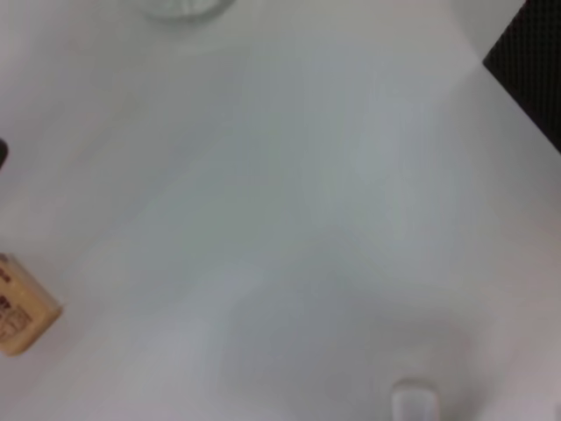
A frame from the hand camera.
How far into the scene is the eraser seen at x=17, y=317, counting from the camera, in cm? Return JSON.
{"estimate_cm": 19.0}

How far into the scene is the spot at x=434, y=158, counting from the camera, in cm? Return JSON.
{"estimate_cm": 19.7}

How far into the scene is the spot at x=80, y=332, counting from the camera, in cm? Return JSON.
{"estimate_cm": 19.9}

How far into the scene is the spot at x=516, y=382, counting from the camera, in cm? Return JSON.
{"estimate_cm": 18.6}

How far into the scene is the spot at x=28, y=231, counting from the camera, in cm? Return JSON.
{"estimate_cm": 20.5}

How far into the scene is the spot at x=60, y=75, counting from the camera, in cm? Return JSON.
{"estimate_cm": 21.2}

